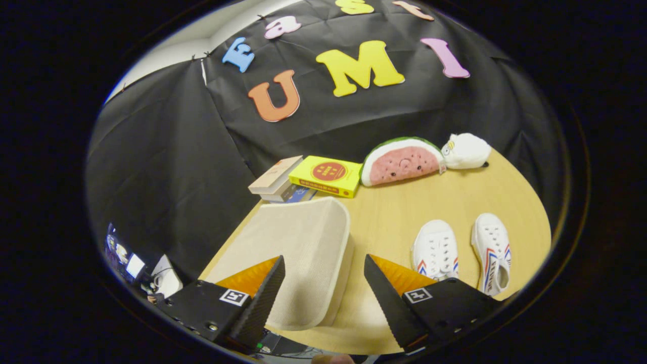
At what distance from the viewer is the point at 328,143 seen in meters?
0.828

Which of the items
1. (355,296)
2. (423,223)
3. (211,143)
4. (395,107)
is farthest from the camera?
(211,143)

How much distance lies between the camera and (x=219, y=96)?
0.754 metres

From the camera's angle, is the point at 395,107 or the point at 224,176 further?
the point at 224,176

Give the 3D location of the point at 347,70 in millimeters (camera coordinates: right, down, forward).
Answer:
(89, -625, 582)

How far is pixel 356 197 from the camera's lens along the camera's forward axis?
1.760ft

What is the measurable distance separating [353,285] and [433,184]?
409 mm

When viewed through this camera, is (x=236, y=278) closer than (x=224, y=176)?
Yes

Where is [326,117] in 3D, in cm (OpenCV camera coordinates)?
(-0.7, -39.2, 75.6)

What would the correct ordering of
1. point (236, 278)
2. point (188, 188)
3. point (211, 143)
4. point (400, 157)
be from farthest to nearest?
1. point (211, 143)
2. point (188, 188)
3. point (400, 157)
4. point (236, 278)

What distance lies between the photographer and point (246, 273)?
0.315ft

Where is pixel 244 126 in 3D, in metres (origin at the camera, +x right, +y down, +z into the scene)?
(-0.543, -0.437, 0.890)

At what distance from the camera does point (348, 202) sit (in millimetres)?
529

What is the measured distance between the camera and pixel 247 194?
3.346 feet

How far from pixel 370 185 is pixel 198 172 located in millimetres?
958

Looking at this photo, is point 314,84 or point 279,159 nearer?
point 314,84

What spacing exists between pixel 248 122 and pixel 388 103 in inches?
32.50

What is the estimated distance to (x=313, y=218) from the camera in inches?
10.29

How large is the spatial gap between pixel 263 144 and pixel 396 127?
77.1cm

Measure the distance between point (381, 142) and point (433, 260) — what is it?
671 millimetres

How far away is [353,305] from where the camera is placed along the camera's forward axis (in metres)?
0.217

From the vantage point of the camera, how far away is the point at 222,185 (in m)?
0.882

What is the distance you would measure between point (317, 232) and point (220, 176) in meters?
0.938
